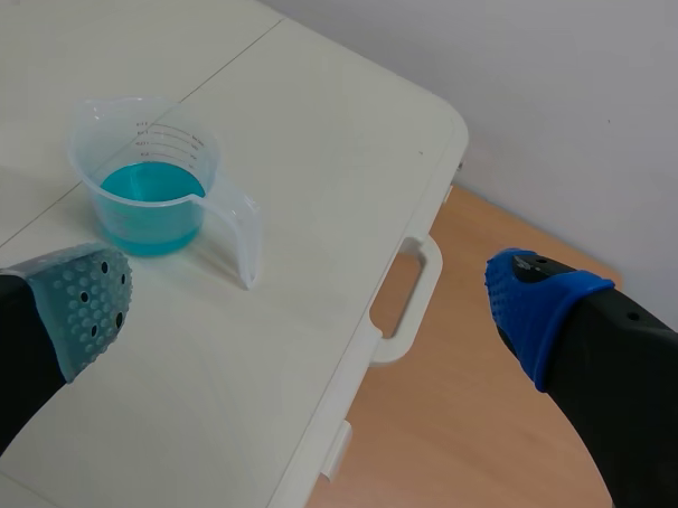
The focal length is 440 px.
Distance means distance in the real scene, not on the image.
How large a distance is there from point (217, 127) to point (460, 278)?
1.541ft

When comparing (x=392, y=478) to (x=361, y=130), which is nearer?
(x=361, y=130)

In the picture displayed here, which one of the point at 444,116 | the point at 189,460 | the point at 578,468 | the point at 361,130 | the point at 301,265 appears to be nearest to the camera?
the point at 189,460

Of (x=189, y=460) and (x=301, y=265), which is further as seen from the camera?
(x=301, y=265)

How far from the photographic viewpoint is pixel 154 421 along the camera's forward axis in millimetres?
276

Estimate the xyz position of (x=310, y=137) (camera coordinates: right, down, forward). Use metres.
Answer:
(-0.028, -0.115, 0.430)

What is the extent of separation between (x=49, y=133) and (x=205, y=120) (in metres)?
0.123

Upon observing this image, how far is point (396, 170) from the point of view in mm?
444

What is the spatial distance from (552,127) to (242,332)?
0.588 metres

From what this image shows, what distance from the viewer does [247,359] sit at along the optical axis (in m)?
0.312

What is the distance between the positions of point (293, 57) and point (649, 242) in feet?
2.262

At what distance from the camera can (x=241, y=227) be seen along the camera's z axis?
0.326 metres

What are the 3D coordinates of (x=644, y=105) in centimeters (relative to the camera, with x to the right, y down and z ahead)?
(42.9, -20.8, 59.6)

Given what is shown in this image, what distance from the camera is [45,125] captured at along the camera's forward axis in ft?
1.148

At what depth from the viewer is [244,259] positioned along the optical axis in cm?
33.5

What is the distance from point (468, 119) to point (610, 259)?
1.312 feet

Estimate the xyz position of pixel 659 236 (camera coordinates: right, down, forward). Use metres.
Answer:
(0.556, -0.030, 0.737)

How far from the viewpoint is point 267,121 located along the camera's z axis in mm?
423

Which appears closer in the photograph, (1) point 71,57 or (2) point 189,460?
(2) point 189,460

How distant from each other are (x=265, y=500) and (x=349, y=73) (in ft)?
1.392

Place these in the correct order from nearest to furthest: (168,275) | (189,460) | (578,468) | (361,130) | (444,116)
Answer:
1. (189,460)
2. (168,275)
3. (361,130)
4. (444,116)
5. (578,468)

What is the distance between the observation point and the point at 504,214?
82.0 centimetres

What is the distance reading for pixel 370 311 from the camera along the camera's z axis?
38.6 centimetres
